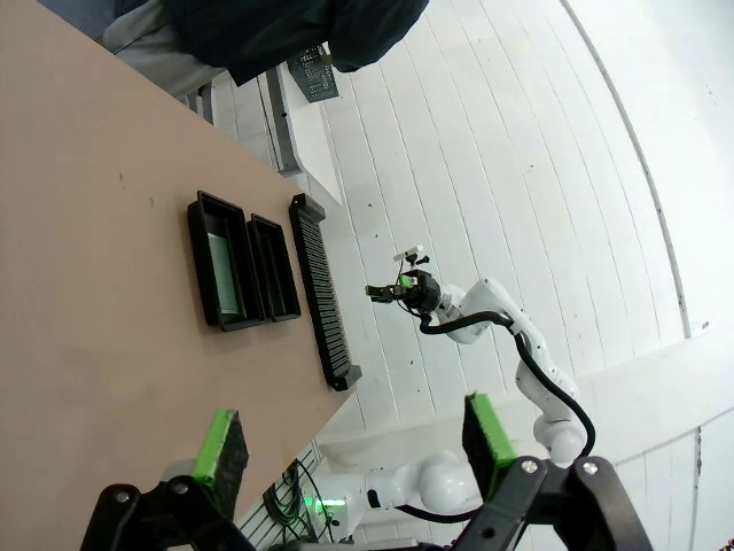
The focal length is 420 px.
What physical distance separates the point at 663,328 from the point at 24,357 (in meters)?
2.429

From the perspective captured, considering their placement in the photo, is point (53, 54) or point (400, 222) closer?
point (53, 54)

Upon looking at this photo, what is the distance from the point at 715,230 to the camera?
1747 millimetres

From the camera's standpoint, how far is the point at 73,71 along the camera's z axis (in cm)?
31.7

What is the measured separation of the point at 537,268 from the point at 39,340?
6.782 feet

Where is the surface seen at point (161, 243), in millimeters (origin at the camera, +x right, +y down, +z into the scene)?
(-240, -43, 446)

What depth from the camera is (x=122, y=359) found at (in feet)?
1.112

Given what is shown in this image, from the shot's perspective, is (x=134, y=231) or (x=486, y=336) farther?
(x=486, y=336)

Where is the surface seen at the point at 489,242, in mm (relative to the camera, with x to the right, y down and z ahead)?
(627, -193, 2038)

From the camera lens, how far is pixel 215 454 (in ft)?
0.362

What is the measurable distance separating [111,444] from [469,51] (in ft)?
8.232

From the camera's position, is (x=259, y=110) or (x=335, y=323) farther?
(x=259, y=110)

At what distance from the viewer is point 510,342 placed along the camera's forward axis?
1.977 meters

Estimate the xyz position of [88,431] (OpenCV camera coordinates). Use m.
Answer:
(-0.228, 0.123, 0.272)

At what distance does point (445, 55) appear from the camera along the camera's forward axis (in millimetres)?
2158

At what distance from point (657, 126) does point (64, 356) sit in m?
2.676

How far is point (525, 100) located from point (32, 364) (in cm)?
239.6

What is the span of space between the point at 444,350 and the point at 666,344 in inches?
48.90

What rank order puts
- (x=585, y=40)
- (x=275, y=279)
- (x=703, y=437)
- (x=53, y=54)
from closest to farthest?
1. (x=53, y=54)
2. (x=275, y=279)
3. (x=703, y=437)
4. (x=585, y=40)

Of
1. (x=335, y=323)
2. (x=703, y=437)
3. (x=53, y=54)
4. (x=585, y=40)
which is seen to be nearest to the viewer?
(x=53, y=54)

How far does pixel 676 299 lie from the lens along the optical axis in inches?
70.53

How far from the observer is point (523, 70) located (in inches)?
81.18

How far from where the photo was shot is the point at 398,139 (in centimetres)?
217.3
